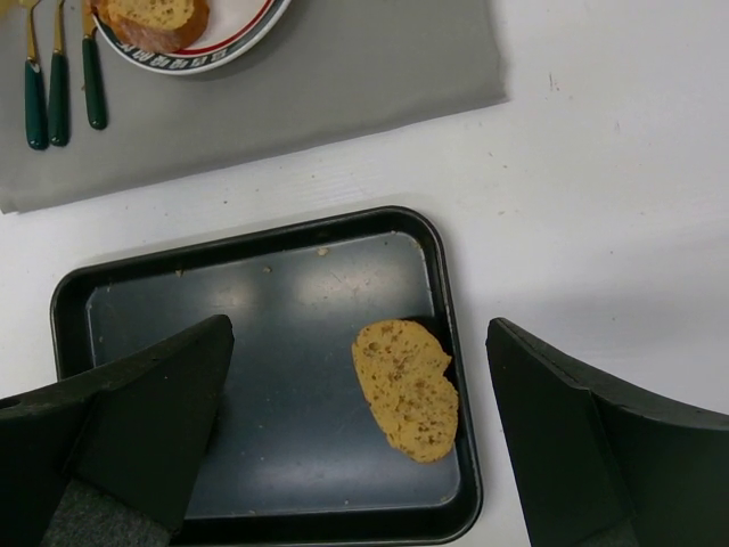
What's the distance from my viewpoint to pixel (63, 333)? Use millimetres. 385 millimetres.
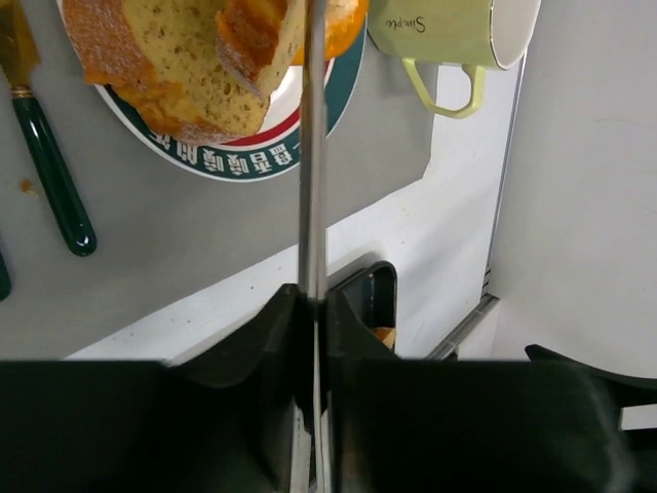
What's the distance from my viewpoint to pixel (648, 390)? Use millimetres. 343 millimetres.
